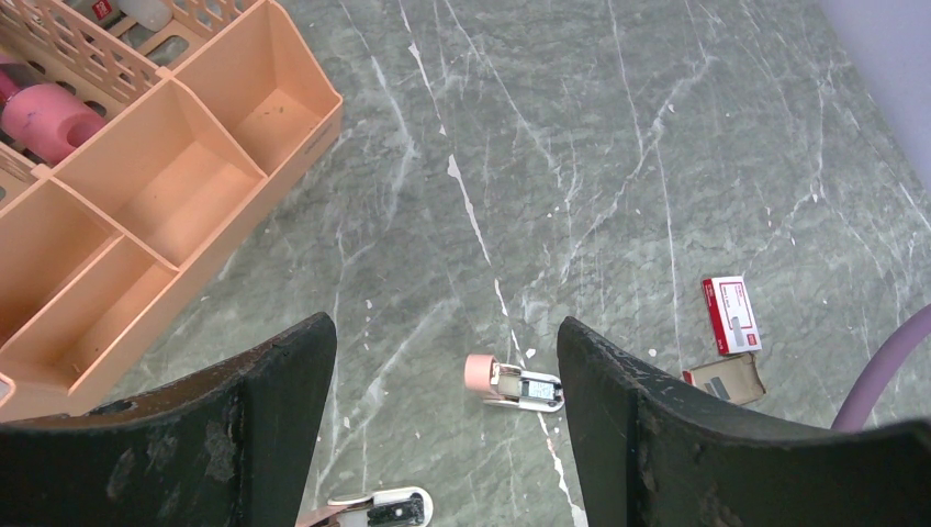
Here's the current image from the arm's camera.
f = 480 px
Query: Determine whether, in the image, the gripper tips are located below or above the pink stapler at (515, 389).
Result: above
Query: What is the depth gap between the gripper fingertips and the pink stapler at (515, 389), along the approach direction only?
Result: about 2.5 in
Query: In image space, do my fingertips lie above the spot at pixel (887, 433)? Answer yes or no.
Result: yes
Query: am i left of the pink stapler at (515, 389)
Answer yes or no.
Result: yes
